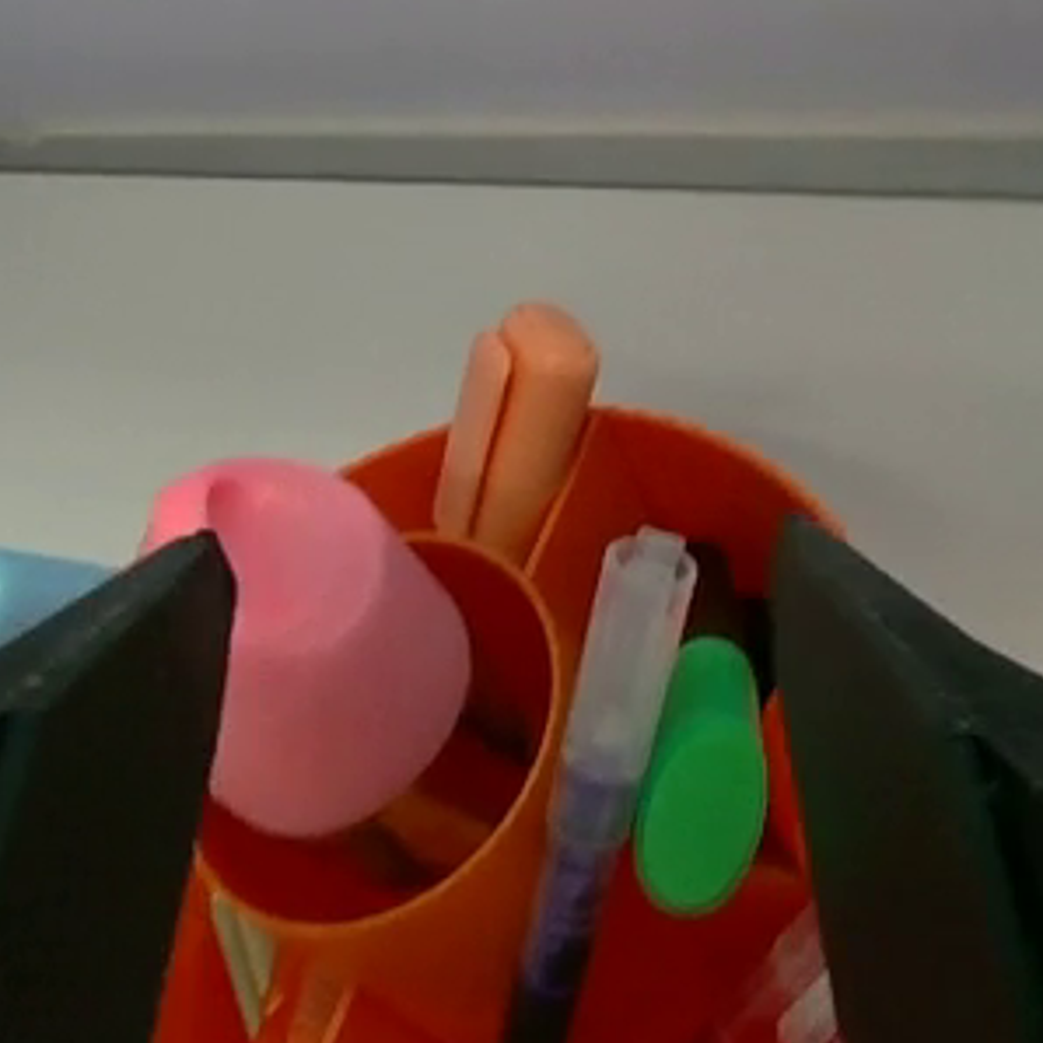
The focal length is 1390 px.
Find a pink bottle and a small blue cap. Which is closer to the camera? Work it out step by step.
Pink bottle: at (348, 645), depth ≈ 17.3 cm
Small blue cap: at (5, 593), depth ≈ 22.0 cm
Depths: 17.3 < 22.0
Answer: pink bottle
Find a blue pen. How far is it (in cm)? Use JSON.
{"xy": [645, 586], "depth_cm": 17.0}
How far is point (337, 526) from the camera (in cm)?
17.8
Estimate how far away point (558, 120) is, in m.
0.50
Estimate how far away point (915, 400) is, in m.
0.35
